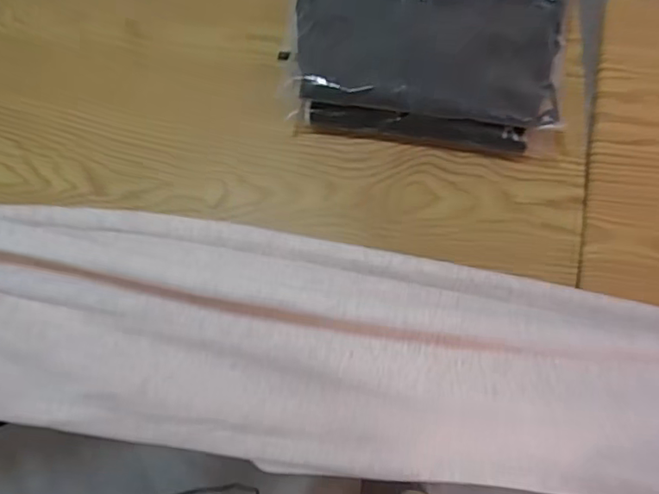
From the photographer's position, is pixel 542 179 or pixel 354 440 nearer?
pixel 354 440

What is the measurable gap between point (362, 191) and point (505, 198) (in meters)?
0.168

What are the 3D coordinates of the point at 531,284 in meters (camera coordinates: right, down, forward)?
(0.178, 0.035, 0.470)

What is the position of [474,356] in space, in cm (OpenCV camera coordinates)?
(13.0, 10.0, 47.2)

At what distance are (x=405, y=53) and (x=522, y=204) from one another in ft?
0.707

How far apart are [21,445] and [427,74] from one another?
1257mm

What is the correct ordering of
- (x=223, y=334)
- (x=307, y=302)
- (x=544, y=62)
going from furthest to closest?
(x=544, y=62) → (x=223, y=334) → (x=307, y=302)

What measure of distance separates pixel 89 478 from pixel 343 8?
1228mm

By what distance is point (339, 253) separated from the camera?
0.471 meters

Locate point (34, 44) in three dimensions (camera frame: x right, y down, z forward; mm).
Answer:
(-374, -250, 742)

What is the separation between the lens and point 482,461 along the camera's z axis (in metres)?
0.499

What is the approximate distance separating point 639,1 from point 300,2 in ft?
1.329

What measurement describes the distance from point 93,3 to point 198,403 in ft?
1.759

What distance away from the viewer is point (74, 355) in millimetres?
437

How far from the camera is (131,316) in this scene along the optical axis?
0.444 m

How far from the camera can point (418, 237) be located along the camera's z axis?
0.643 metres

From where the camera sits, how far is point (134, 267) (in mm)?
412

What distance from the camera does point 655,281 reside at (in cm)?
64.9

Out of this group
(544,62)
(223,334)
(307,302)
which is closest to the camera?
(307,302)

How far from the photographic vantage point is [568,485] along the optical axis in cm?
49.4

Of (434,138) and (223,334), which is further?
(434,138)

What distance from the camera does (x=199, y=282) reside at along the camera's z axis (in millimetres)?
417

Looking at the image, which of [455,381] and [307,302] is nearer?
[307,302]
